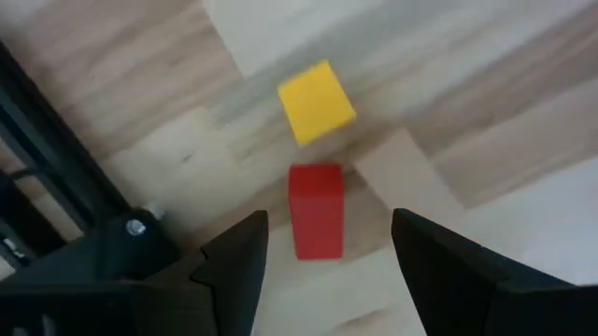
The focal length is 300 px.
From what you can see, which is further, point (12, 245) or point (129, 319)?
point (12, 245)

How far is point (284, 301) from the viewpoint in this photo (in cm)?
21.2

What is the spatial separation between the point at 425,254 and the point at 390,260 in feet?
0.41

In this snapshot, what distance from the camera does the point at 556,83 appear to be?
164mm

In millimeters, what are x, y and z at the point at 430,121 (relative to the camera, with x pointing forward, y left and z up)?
(171, -73, 28)

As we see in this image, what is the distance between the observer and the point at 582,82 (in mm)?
163

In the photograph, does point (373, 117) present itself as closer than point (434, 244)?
No

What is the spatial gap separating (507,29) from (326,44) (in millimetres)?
94

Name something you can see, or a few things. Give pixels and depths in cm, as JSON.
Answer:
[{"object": "yellow block", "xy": [316, 99], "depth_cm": 15.1}, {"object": "pale wood block", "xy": [400, 163], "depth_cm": 17.9}, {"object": "red block", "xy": [318, 221], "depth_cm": 16.5}]

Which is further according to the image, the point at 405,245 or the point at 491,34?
the point at 491,34

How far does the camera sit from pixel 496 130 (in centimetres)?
17.2

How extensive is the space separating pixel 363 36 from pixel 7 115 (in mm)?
191

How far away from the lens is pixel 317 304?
0.698 ft

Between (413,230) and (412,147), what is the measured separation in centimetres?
9.8

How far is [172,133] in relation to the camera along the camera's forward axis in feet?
0.57

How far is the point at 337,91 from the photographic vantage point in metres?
0.15

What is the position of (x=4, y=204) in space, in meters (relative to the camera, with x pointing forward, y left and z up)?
(0.171, 0.170, -0.019)

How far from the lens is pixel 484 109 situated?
168mm
